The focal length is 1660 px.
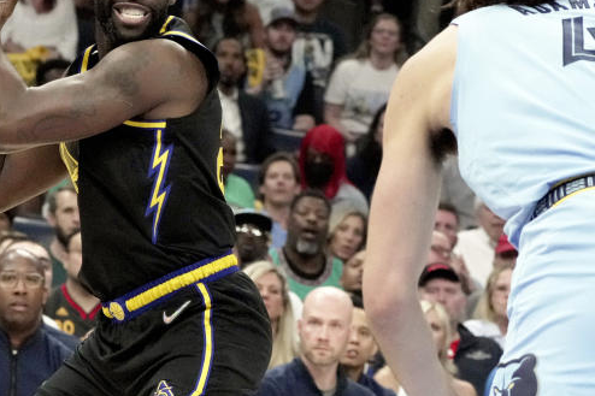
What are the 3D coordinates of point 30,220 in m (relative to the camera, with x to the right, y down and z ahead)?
(-1.72, 0.15, 10.70)

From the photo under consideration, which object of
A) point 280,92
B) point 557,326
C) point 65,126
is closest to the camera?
point 557,326

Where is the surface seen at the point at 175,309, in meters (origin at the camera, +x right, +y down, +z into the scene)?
(-0.33, 0.30, 4.49)

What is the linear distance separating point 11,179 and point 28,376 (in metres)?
3.23

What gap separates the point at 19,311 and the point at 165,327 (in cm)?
352

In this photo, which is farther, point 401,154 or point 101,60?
point 101,60

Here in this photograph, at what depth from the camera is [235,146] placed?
11317 mm

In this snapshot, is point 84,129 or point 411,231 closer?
point 411,231

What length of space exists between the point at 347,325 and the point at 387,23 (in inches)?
198

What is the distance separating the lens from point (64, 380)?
463 cm

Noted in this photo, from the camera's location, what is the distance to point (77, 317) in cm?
904

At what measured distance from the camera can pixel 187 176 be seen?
4523 millimetres

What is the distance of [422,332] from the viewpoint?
11.5 ft

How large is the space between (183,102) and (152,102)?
0.11 metres

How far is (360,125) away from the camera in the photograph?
501 inches

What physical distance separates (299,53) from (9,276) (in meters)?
5.59

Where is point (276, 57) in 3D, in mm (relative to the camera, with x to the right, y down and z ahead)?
(-164, -1096, 12874)

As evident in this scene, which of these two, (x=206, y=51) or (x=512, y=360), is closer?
(x=512, y=360)

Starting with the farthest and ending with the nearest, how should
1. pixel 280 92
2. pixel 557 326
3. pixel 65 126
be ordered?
pixel 280 92, pixel 65 126, pixel 557 326

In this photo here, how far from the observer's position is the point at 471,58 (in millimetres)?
3507

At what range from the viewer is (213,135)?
4634 mm

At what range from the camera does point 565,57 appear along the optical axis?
3.49 metres

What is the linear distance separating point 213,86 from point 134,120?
25 centimetres
